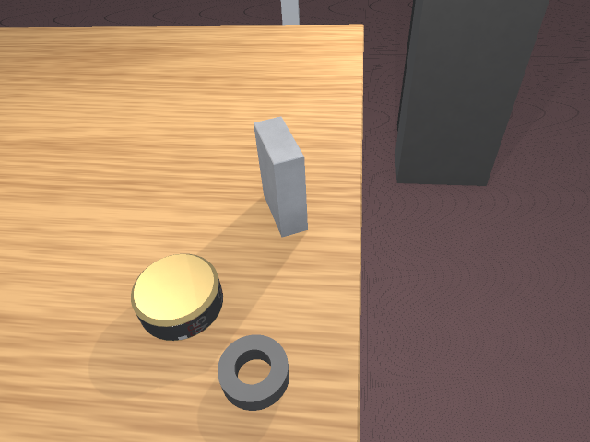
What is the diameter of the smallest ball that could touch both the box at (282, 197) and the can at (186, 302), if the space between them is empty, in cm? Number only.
9
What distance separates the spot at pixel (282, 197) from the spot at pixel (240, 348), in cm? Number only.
16
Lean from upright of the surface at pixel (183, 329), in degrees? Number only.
0
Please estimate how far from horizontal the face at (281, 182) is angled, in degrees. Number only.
90
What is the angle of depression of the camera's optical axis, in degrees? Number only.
46
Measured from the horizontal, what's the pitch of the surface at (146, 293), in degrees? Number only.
0
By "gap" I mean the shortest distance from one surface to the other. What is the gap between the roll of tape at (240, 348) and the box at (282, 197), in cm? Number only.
13
